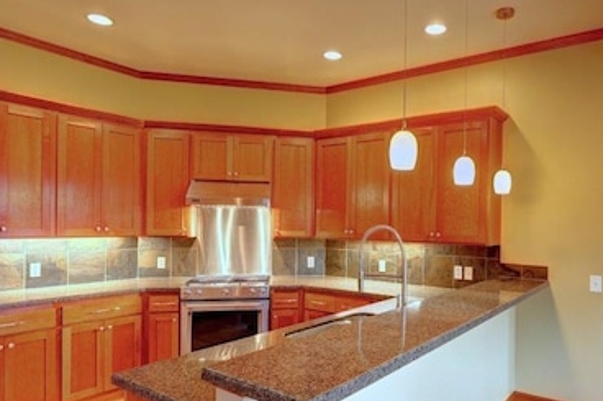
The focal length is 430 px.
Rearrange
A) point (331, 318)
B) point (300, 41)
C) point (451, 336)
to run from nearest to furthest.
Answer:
point (451, 336)
point (331, 318)
point (300, 41)

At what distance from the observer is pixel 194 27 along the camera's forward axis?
3678 millimetres

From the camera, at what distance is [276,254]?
4763 mm

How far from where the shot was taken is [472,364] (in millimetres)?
2589

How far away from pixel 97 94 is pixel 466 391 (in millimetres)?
4161

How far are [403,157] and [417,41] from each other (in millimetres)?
1885

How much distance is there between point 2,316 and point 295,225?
7.78ft

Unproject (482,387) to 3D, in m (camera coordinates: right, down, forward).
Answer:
(1.25, 1.29, 2.71)

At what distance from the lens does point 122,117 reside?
4.31m

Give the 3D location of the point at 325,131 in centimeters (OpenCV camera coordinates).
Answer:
(28, -68, 444)

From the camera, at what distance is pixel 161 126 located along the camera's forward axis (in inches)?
176

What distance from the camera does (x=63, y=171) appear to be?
3999mm

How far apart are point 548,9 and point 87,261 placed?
4.37 metres

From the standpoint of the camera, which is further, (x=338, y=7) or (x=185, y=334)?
(x=185, y=334)

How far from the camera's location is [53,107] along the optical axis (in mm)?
3944

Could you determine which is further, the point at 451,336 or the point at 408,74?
the point at 408,74

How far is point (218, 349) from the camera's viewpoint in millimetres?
2057

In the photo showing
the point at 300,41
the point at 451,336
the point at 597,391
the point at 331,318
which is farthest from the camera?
the point at 300,41

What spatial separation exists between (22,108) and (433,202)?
10.9ft

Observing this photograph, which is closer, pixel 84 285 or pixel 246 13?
pixel 246 13

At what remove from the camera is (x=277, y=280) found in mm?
4408

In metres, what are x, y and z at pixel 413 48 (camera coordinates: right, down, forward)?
(0.99, -1.30, 3.69)

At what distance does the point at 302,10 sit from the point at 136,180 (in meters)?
2.29
